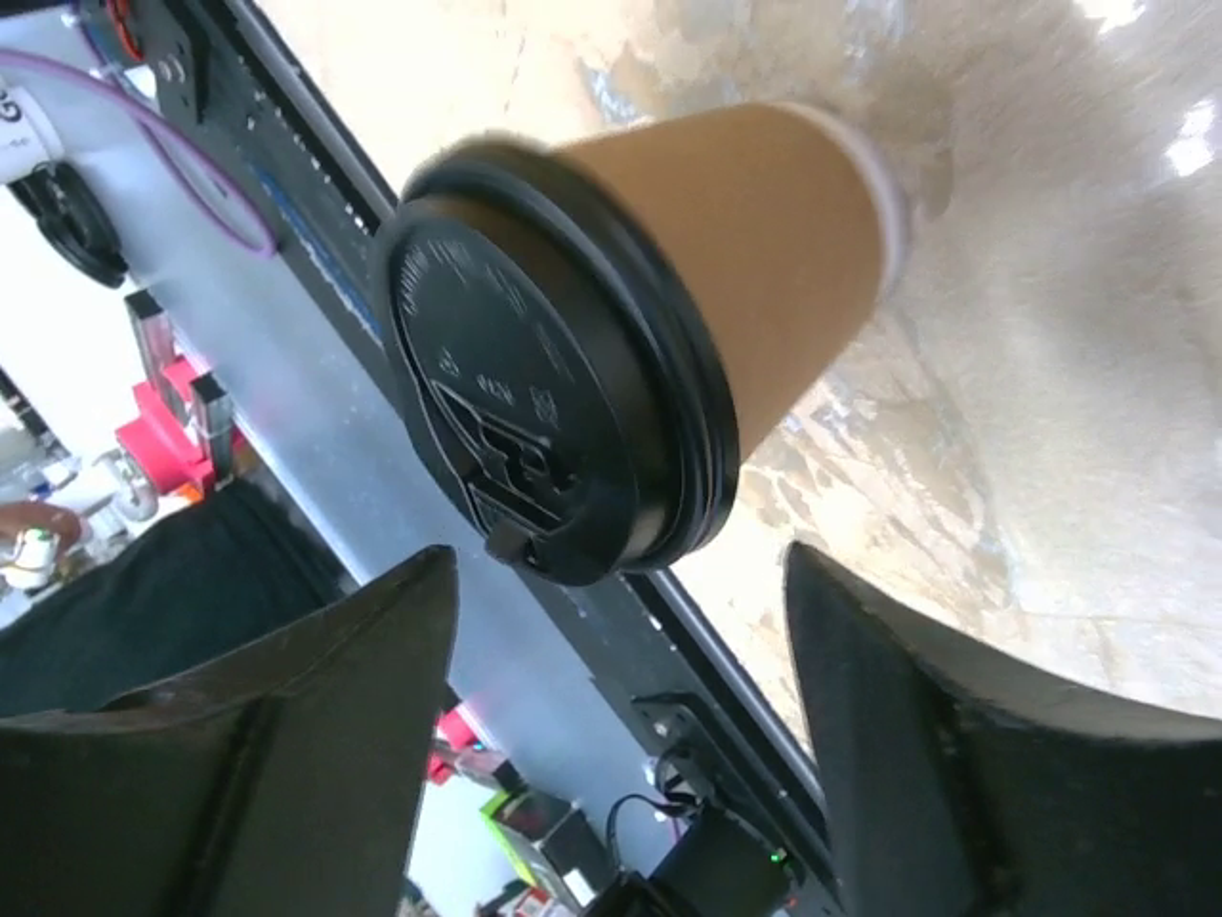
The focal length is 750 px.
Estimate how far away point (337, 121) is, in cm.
33.5
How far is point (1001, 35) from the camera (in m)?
0.141
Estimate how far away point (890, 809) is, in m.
0.090
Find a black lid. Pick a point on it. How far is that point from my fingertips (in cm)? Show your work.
Where the fingertips would meet: at (619, 560), depth ≈ 14.9 cm
Black lid: at (566, 405), depth ≈ 11.7 cm
Ahead = object depth − fingertip depth = 11.7 − 14.9 = -3.2 cm
Right of the fingertips ≈ -0.8 cm
Down from the fingertips ≈ -2.8 cm
Straight-line distance = √(ahead² + right² + down²) = √((-3.2)² + (-0.8)² + (-2.8)²) = 4.3 cm
